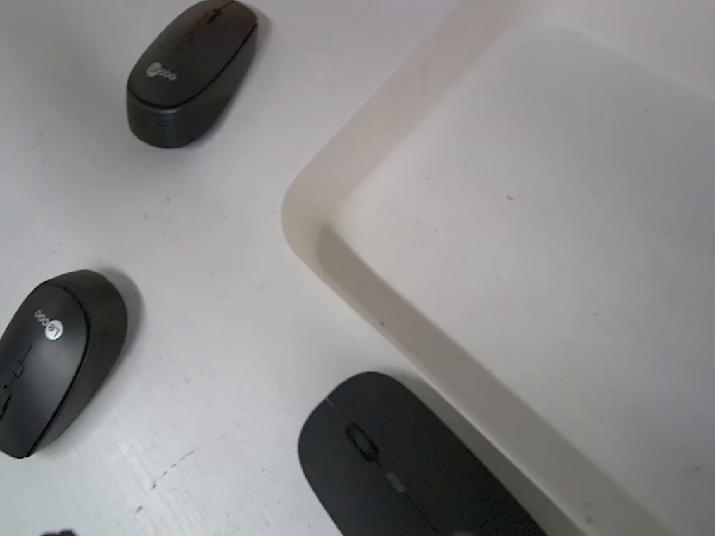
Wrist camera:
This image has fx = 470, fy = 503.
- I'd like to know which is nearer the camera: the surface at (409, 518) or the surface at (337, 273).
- Comparing the surface at (409, 518) with the surface at (337, 273), the nearer to the camera is the surface at (409, 518).
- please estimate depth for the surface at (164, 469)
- The surface at (164, 469) has a depth from the camera of 211 millimeters.
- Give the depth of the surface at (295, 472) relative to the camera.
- From where the picture was taken, the surface at (295, 472) is about 208 millimeters away.
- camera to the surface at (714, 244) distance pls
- The distance between the lens and the surface at (714, 244) is 231 millimeters.
